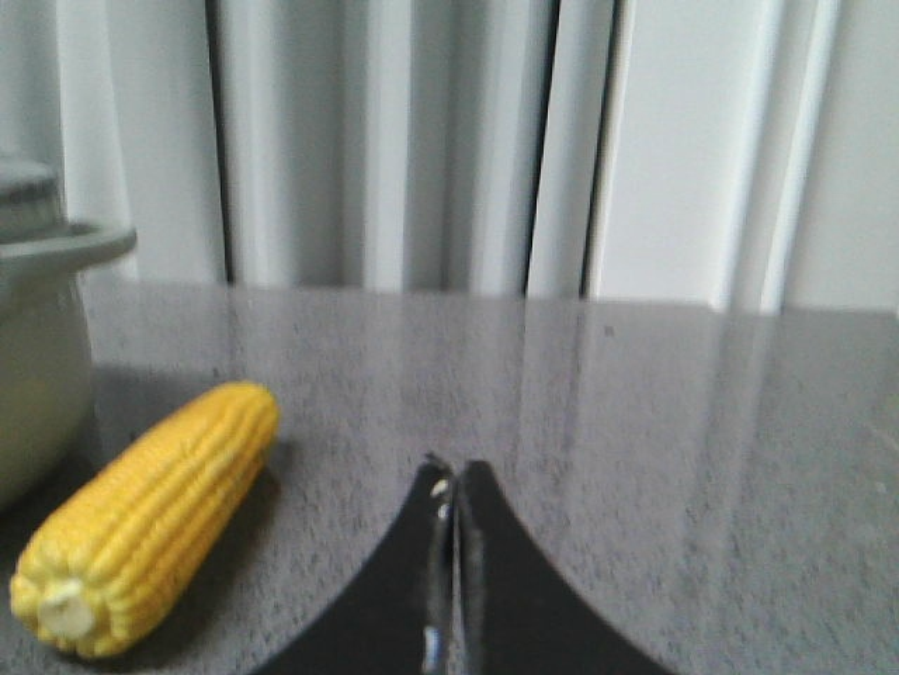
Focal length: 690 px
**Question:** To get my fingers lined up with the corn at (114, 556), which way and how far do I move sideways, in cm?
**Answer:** left by 10.4 cm

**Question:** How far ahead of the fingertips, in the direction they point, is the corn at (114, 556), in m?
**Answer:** approx. 0.077 m

